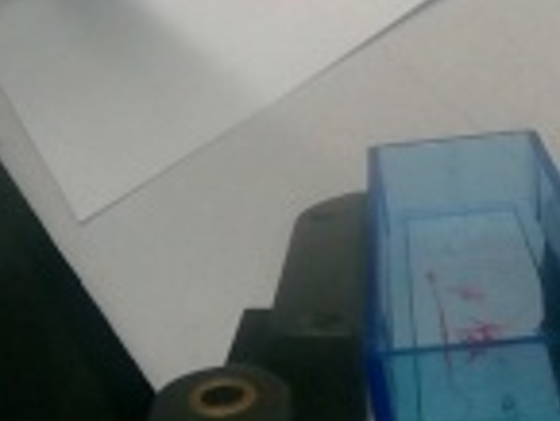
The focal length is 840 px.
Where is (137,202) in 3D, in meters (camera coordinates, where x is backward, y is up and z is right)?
(-0.245, 0.002, -0.039)

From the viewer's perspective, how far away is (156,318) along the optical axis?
0.726 feet

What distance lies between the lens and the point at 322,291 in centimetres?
8.6

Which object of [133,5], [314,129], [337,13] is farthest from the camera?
[133,5]

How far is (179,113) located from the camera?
0.260 meters

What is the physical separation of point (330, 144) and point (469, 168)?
10.8 centimetres

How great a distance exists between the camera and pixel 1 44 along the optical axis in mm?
302

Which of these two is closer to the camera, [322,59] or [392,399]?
[392,399]

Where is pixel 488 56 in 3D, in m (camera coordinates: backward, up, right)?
(-0.240, 0.045, 0.061)

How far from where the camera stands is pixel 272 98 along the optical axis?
0.254m

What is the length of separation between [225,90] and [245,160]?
0.096ft

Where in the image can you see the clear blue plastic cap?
(496,291)

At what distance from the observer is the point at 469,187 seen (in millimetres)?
131

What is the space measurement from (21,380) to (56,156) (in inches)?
2.63

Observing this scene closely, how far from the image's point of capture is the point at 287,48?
26.4 cm

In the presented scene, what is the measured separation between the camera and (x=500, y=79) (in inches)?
9.22

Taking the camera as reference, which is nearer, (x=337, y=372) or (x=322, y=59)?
(x=337, y=372)
